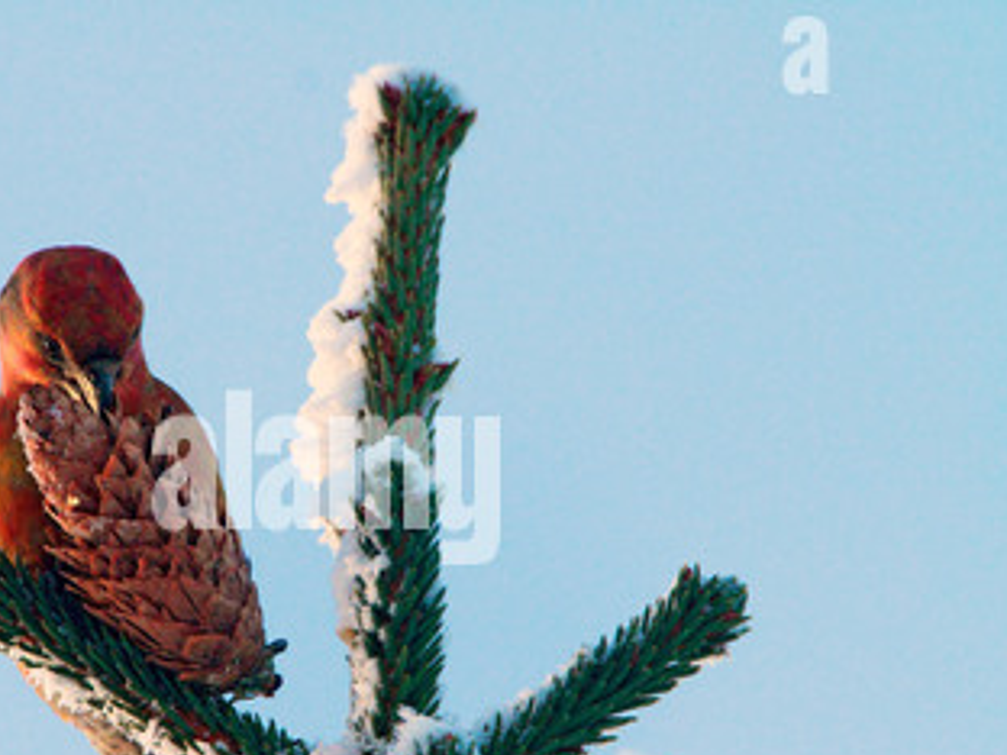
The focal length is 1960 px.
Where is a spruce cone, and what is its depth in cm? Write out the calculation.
Pixel: (146, 543)
Edges: (37, 388), (256, 692)
Apparent span = sqrt((256 - 37)**2 + (692 - 388)**2) = 375 px
Physical span ~ 8.2 cm
Distance = focal length * physical span / apparent span = 1960 * 8.2 / 375 = 42.9 cm
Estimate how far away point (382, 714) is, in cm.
39.6
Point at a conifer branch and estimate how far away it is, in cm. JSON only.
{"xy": [401, 414], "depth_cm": 40.8}
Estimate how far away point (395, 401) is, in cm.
40.7
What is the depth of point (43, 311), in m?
0.49
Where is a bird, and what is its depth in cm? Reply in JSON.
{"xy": [117, 504], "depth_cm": 42.7}
